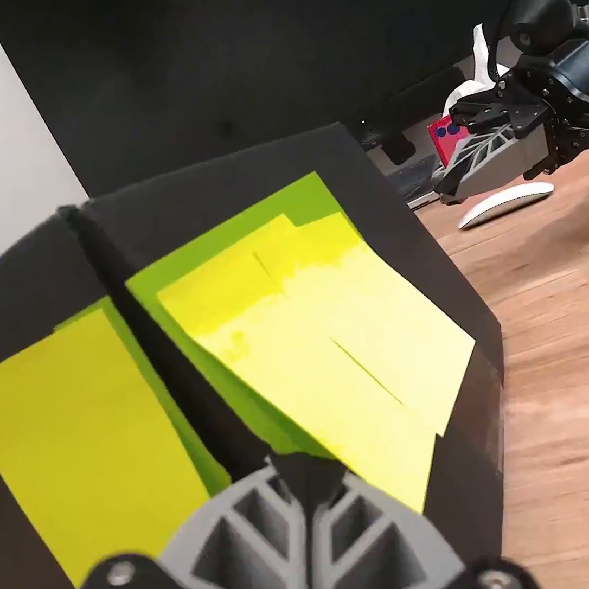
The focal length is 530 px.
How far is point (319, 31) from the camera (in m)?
1.112
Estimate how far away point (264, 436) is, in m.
0.122
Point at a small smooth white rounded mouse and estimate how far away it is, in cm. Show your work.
Location: (524, 194)
Edges: (461, 219), (549, 183)
Size in pixels = √((549 − 461)² + (219 − 183)²) = 95 px
Physical size ≈ 10.3 cm
Distance = focal length × physical size / size in pixels = 530 × 10.3 / 95 = 57.5 cm
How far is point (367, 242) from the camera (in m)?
0.228
